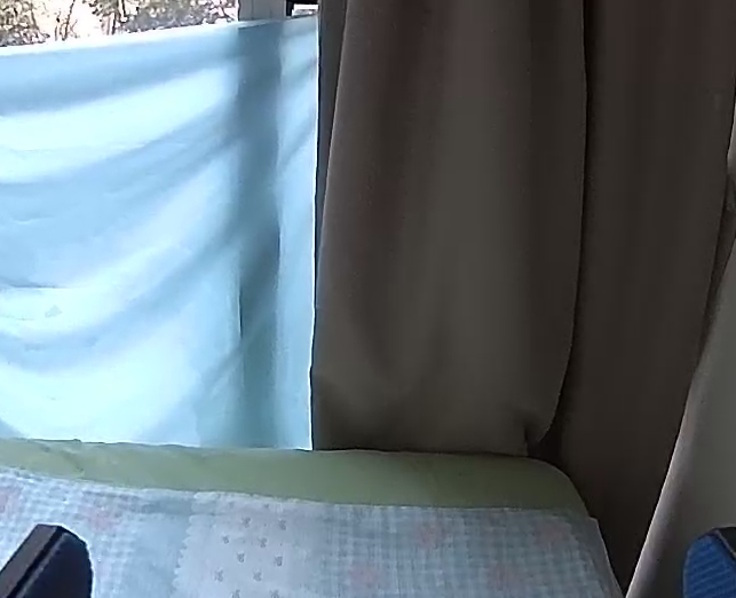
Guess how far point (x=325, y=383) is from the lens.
106.4 cm
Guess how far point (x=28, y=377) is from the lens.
123.6 cm
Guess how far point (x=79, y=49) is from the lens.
103.9 cm
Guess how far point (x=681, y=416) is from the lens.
96.4 cm
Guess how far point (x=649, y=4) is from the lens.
80.1 cm
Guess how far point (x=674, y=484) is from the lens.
98.1 cm
